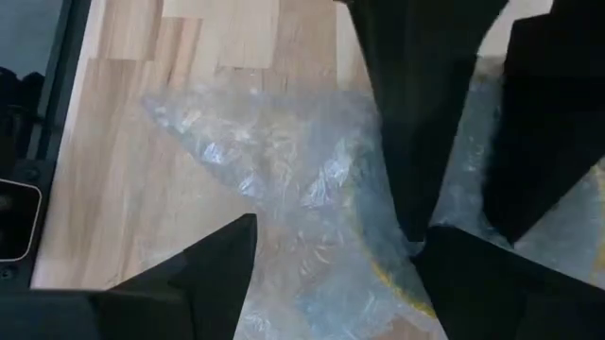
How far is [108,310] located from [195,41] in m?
0.21

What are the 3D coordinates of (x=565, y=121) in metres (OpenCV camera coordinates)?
(0.065, -0.012, 0.075)

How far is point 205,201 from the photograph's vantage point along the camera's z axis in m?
0.19

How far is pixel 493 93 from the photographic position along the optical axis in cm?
9.0

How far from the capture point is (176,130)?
199 millimetres

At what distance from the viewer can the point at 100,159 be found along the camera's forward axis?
19.4 cm

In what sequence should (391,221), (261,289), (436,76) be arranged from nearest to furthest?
(436,76) → (391,221) → (261,289)

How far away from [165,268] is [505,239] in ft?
0.30

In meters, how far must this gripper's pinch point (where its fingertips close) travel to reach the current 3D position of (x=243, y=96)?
0.13

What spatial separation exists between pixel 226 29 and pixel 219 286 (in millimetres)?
198

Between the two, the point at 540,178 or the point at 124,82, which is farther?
the point at 124,82

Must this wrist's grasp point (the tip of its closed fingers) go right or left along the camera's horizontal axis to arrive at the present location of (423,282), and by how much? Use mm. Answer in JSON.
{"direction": "right", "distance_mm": 27}

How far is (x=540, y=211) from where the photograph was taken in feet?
0.27

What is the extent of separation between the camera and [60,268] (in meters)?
0.18

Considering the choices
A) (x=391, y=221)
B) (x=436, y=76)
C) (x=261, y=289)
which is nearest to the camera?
(x=436, y=76)

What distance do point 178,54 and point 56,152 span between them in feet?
0.33

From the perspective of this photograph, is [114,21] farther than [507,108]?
Yes

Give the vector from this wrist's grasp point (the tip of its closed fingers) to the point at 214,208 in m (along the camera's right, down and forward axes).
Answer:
(-0.065, 0.004, 0.081)

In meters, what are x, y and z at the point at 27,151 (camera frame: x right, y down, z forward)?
(-0.171, -0.013, 0.189)

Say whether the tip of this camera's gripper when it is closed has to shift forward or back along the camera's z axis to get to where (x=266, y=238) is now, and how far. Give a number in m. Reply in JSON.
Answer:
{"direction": "forward", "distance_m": 0.074}

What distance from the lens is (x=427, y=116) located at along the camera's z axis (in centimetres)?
7.0

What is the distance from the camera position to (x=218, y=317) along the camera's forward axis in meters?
0.07

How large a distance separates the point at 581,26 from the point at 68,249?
24.8 centimetres

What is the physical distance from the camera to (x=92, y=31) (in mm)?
213

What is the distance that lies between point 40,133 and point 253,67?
0.14m

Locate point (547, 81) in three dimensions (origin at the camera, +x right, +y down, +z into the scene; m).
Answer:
(0.062, -0.023, 0.077)

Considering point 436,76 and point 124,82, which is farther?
point 124,82
